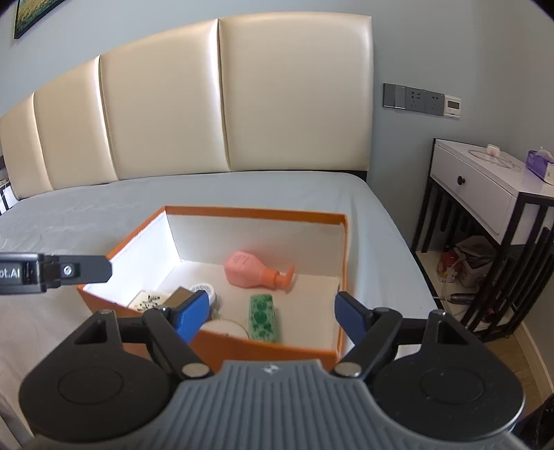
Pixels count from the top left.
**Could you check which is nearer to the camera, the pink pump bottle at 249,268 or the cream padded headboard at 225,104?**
pink pump bottle

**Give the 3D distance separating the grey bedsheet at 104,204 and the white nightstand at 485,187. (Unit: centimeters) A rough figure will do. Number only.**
117

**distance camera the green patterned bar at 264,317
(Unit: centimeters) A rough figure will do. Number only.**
30

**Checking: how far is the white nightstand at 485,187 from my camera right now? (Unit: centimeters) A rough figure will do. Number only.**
52

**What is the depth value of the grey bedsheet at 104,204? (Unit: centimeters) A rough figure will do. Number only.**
74

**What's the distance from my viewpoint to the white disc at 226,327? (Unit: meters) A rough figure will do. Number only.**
0.31

